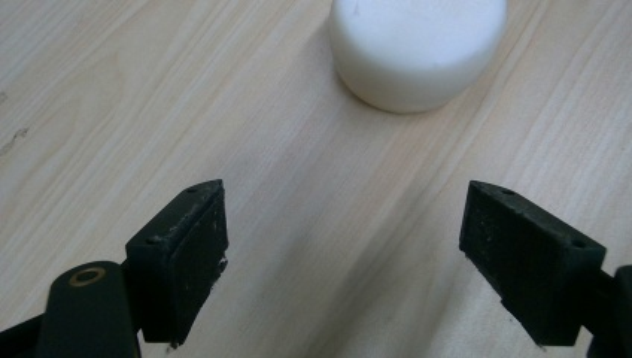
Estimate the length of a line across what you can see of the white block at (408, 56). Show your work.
Real size ≈ 5.7 cm
Edges: (334, 56), (491, 56)
Apparent size = 491 - 334 = 157 px
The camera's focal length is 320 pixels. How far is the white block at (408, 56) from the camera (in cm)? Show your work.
Distance from the camera = focal length · real size / apparent size = 320 · 5.7 / 157 = 11.6 cm
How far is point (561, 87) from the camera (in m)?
0.138
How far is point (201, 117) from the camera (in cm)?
15.4
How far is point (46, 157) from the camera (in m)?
0.158
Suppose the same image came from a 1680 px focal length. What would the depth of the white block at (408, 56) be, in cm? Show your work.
Distance from the camera = focal length · real size / apparent size = 1680 · 5.7 / 157 = 61.0 cm
